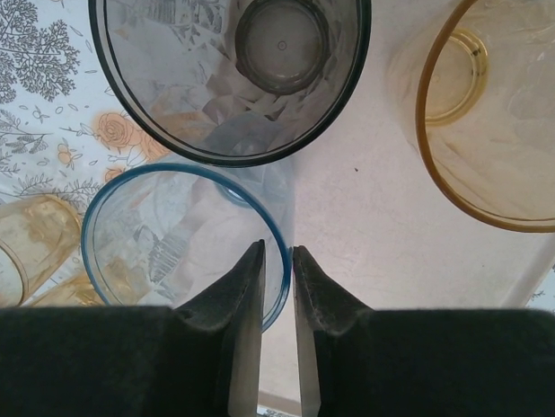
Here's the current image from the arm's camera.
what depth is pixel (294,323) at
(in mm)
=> ~315 millimetres
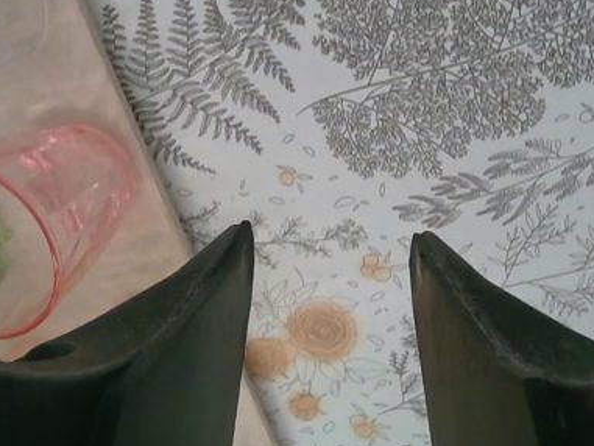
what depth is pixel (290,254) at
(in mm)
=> ~338 millimetres
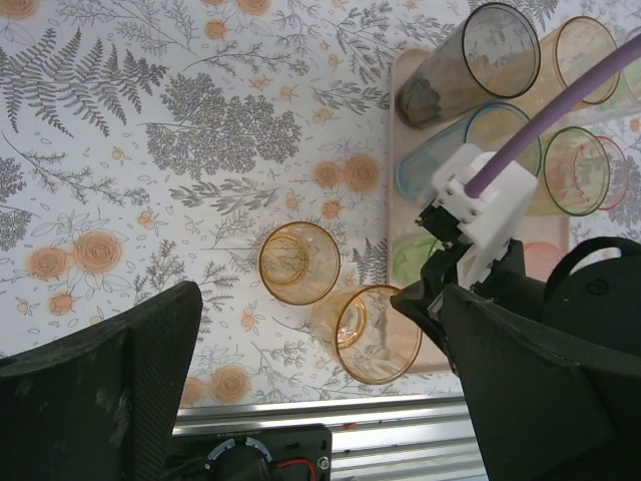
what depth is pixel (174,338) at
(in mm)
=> ~123 millimetres
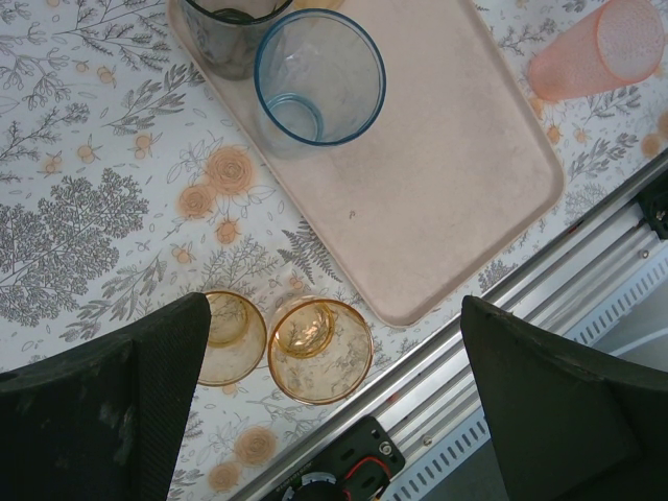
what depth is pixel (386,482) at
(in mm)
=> ~423 millimetres
